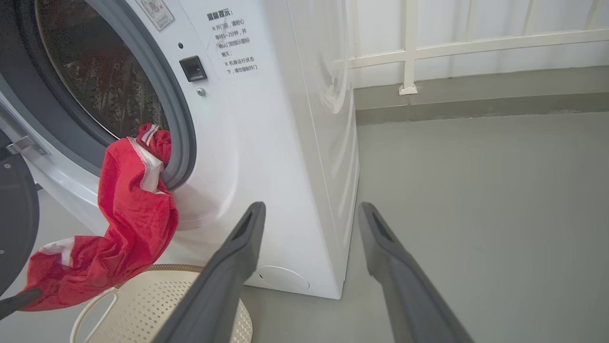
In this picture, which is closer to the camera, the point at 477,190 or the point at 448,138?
the point at 477,190

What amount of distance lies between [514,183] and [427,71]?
0.539 metres

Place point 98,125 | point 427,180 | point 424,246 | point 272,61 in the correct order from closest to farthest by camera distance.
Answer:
point 272,61
point 98,125
point 424,246
point 427,180

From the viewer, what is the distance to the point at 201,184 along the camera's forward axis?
338mm

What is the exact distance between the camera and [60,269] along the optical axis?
25.3 cm

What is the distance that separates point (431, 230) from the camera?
52.3 cm

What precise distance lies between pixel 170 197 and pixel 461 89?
97.4cm

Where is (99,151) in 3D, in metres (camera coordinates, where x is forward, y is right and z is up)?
(0.398, -0.357, 0.037)

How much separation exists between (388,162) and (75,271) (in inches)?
28.42

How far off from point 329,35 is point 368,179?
18.05 inches

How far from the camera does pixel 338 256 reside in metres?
0.404

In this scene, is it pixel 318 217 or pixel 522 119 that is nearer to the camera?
pixel 318 217

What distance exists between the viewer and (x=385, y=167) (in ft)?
2.344

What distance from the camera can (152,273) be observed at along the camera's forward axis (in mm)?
466

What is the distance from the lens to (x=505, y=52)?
80.4 cm

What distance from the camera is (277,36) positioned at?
18.0 centimetres

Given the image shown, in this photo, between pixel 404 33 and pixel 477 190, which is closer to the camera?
pixel 477 190

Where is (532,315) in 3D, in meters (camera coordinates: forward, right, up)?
(0.359, 0.368, -0.231)

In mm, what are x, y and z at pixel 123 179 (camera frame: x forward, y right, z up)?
(317, -249, -10)

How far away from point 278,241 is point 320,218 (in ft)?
0.301

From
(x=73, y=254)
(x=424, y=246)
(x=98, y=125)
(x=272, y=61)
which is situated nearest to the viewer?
(x=272, y=61)

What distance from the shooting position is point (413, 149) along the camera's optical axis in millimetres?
750

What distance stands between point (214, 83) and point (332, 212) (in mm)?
233
